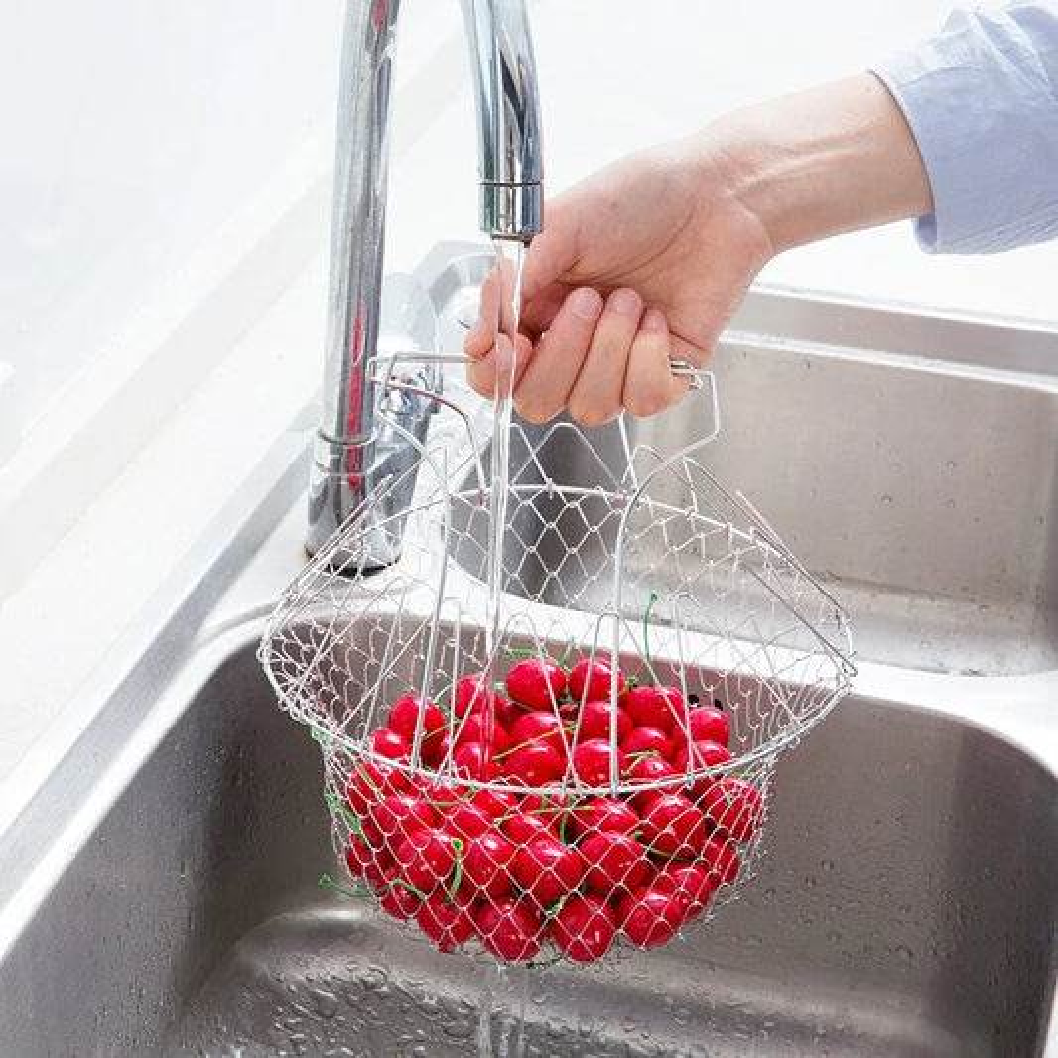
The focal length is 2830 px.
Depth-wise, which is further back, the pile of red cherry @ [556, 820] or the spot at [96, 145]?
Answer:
The spot at [96, 145], I'd say.
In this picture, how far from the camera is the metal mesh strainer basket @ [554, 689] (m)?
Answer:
1.14 m from the camera.
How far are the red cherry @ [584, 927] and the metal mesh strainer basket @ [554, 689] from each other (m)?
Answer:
They're about 0.13 m apart.
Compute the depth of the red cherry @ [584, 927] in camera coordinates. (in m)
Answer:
Roughly 1.04 m.
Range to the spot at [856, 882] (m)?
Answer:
About 1.20 m from the camera.
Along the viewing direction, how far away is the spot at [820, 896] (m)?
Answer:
Roughly 1.21 m.
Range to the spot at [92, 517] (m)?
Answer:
1.24 m.
